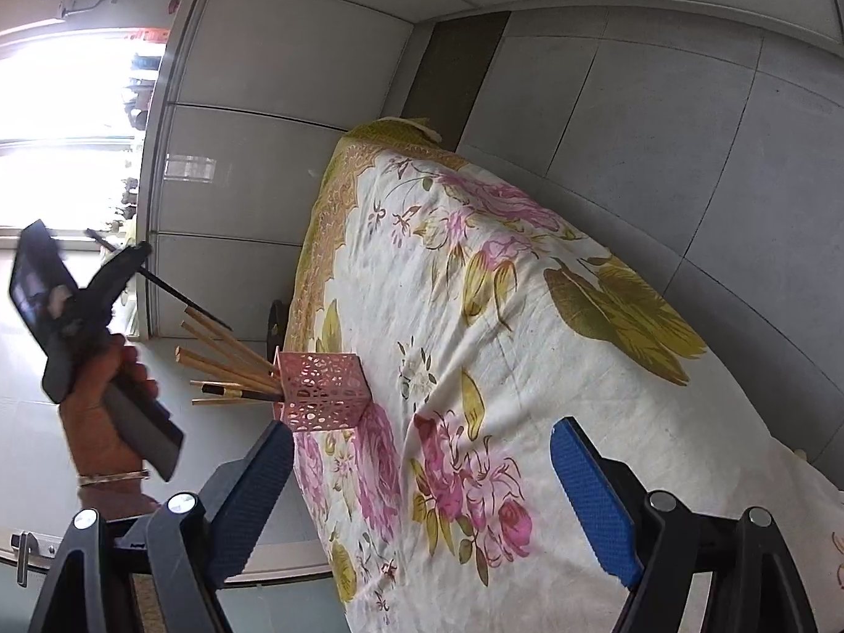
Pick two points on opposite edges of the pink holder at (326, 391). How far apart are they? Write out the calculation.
Physical span ~ 9.1 cm
Opposite edges: (321, 430), (323, 353)
Span in the image = sqrt((323 - 321)**2 + (430 - 353)**2) = 77 px
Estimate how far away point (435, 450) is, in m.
0.306
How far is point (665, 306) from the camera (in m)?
0.225
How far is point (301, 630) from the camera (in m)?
0.509
